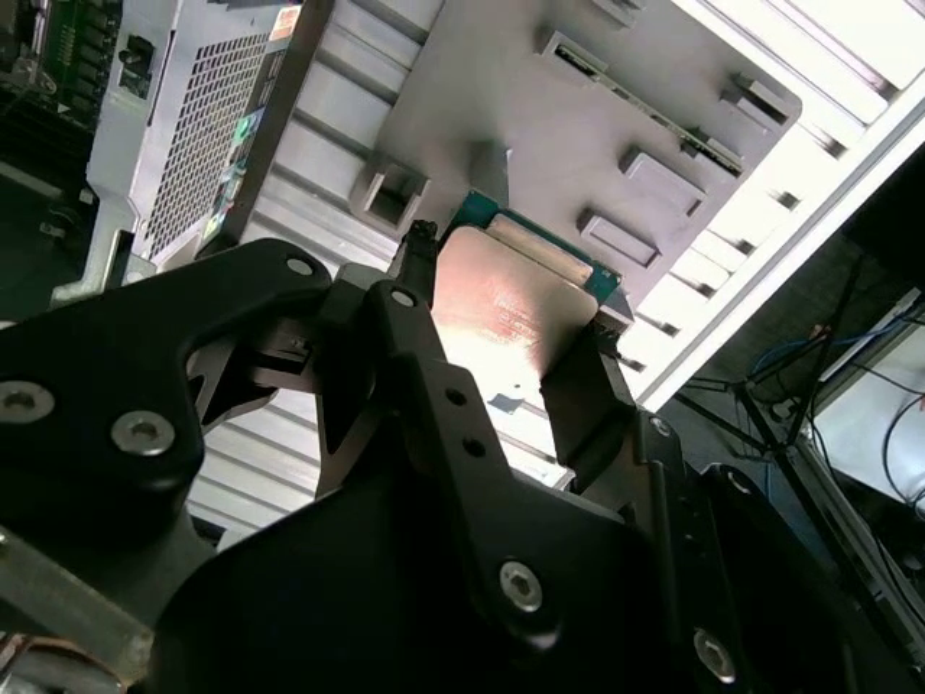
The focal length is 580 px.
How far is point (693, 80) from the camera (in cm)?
33.9
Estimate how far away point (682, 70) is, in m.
0.34
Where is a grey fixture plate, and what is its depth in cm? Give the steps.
Position in the image: (480, 86)
Opposite edges: (424, 49), (726, 200)
Span in pixels = √((726 − 424)² + (200 − 49)²) = 338 px
Actual span ≈ 21.5 cm
Distance from the camera = focal length × actual span / span in pixels = 580 × 21.5 / 338 = 36.9 cm
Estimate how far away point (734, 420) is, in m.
1.41
